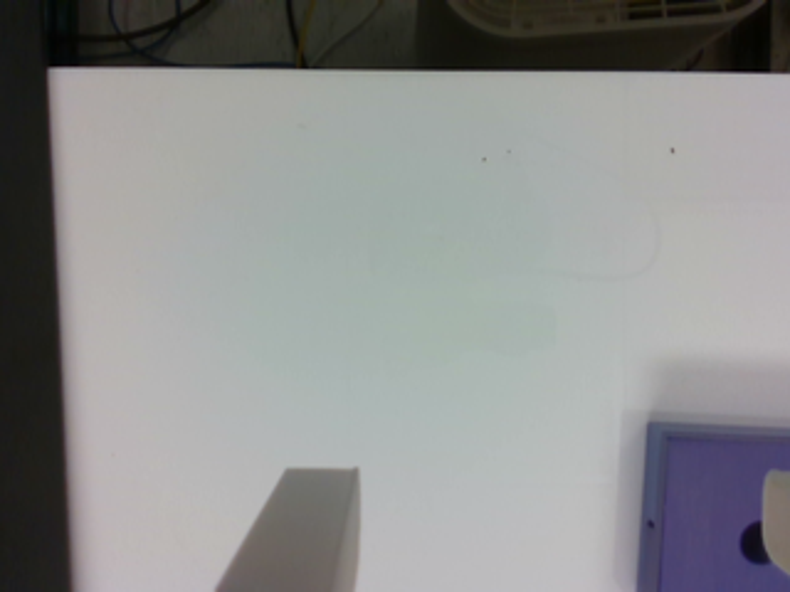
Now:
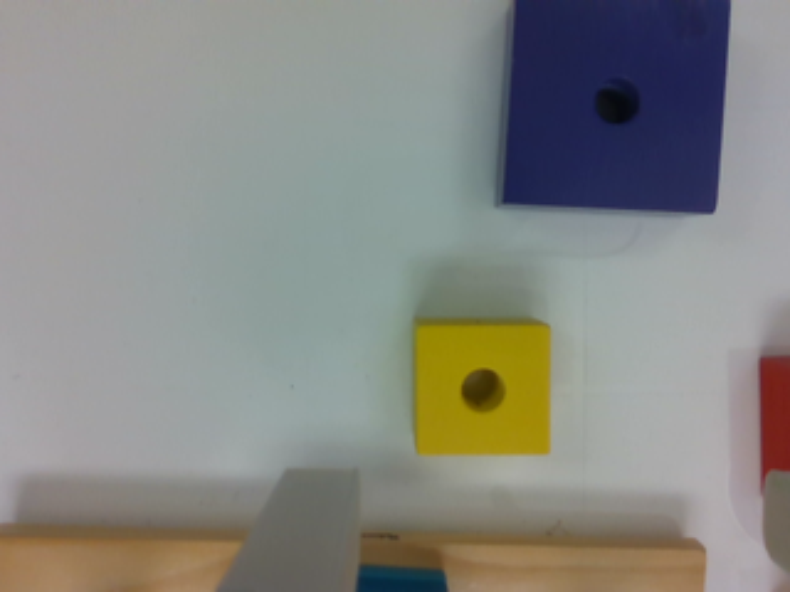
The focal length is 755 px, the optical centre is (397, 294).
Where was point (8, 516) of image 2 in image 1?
out of view
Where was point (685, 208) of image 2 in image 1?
out of view
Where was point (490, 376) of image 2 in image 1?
out of view
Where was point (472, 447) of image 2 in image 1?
out of view
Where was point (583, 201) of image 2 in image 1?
out of view
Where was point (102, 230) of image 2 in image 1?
out of view
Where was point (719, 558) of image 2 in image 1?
out of view
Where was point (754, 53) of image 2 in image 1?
out of view
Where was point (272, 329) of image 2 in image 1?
out of view
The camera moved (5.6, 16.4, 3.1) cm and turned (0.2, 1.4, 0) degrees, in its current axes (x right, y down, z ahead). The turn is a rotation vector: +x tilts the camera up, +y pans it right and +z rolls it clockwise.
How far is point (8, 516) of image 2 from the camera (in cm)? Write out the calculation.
Match in image 1: out of view, so can't triangulate
Depth by eye ≈ 28.7 cm
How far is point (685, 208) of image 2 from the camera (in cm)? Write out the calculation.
Match in image 1: out of view, so can't triangulate
Depth by eye ≈ 26.4 cm
